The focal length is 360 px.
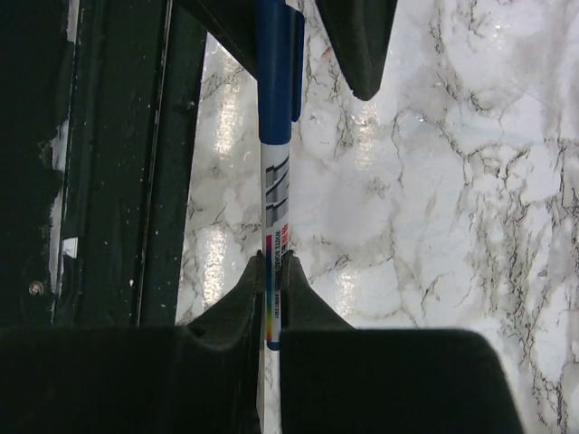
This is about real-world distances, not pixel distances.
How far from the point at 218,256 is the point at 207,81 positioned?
0.132 m

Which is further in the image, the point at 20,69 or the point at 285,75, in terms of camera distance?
the point at 20,69

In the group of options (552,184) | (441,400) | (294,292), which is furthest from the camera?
(552,184)

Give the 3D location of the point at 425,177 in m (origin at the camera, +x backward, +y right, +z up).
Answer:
(-0.264, 0.100, 0.031)

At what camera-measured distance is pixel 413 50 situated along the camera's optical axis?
10.14 inches

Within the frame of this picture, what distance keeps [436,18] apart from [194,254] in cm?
25.1

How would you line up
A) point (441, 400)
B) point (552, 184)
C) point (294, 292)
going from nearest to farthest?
point (441, 400) < point (294, 292) < point (552, 184)

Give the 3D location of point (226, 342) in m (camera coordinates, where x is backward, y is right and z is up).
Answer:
(-0.063, -0.012, -0.022)

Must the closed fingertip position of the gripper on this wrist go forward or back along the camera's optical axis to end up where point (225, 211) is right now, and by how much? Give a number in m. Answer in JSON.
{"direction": "forward", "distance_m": 0.122}

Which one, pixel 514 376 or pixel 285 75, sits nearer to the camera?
pixel 285 75

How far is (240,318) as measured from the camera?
0.082 meters

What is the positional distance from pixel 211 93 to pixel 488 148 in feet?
0.688

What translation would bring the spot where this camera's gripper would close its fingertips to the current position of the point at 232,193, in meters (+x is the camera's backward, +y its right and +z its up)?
(-0.121, -0.039, 0.039)

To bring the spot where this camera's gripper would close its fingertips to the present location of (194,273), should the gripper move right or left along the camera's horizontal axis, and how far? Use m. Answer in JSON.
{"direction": "left", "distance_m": 0.069}

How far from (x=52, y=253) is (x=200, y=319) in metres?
0.256

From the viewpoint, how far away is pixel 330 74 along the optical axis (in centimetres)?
26.1

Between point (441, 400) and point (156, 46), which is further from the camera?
point (156, 46)

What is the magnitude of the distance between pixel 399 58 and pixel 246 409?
0.260 m

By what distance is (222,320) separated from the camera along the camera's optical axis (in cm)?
8.1

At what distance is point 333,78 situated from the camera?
26.1 cm

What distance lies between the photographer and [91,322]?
281 mm

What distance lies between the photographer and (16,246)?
10.85 inches

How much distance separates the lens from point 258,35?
0.337 ft

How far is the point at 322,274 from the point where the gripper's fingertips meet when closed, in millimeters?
128

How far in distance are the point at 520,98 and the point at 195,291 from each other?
0.283 metres

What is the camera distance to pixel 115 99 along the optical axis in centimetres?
26.9

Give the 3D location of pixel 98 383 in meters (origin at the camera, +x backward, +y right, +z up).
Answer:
(-0.031, -0.017, -0.015)
